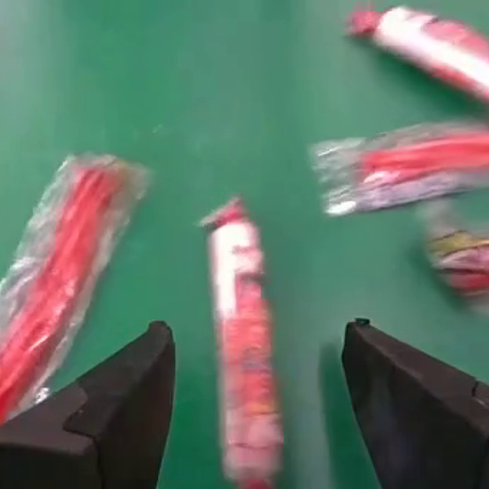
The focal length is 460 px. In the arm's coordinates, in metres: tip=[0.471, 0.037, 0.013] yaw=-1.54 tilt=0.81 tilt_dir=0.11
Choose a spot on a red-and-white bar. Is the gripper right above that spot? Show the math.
Red-and-white bar: pixel (243, 321)
Where the gripper would land: (262, 346)
Error right in the image ≈ -0.005 m
Error up in the image ≈ 0.007 m
Image right, in the arm's axes = (cos(yaw), sin(yaw)) = (cos(-1.54), sin(-1.54)) = (0.031, -1.000)
Image up, in the arm's axes = (-sin(yaw), cos(yaw)) = (1.000, 0.031)
Move = error right * image right + error up * image up = -0.005 * (0.031, -1.000) + 0.007 * (1.000, 0.031) = (0.007, 0.005) m
New position = tip + move = (0.471, 0.037) + (0.007, 0.005) = (0.478, 0.042) m
Length of the move = sqrt(0.007^2 + 0.005^2) = 0.009 m
Lined up (within 0.02 m)? 0.009 < 0.02, so yes
